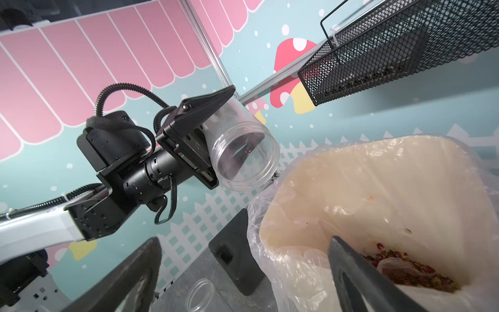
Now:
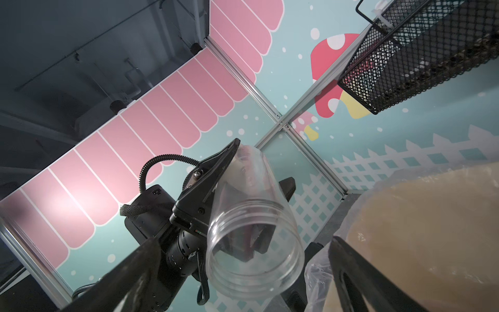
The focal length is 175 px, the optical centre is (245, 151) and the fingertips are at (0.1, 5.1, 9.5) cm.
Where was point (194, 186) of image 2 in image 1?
[188, 114]
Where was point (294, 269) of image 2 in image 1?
[269, 173]
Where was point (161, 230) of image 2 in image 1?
[125, 155]
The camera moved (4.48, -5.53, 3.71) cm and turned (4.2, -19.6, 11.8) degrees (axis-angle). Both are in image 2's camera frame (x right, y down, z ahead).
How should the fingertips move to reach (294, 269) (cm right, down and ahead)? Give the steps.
Match in image 1: (269, 173)
Lens distortion: small
Corrected for the turn = (269, 173) rotated by (-4.2, 19.6, -11.8) degrees = (342, 177)
Shift in y = 177 - 269 = -92 px
Pixels from centre = 177 - 151 = 26 px
Depth = (focal length * move down - pixels from centre * move ahead) / shift = (175 * (-5.53) - 26 * 3.71) / (-92) = (-967.75 - 96.46) / (-92) = -1064.21 / (-92) = 11.6 cm
Right of the camera ~ 3.2 cm
Down from the camera ~ 7.4 cm
Offset = (right, down, depth) - fingertips = (3.2, 7.4, 11.6) - (0.1, 5.1, 9.5) = (3.1, 2.3, 2.1) cm
Between the fingers? no
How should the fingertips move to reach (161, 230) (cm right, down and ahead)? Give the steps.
Match in image 1: (125, 155)
Lens distortion: small, but non-square pixels can throw off triangulation
Estimated depth ~ 23.6 cm
Right of the camera ~ -11.5 cm
Down from the camera ~ 10.0 cm
Offset = (right, down, depth) - fingertips = (-11.5, 10.0, 23.6) - (0.1, 5.1, 9.5) = (-11.6, 4.9, 14.1) cm
Between the fingers? no
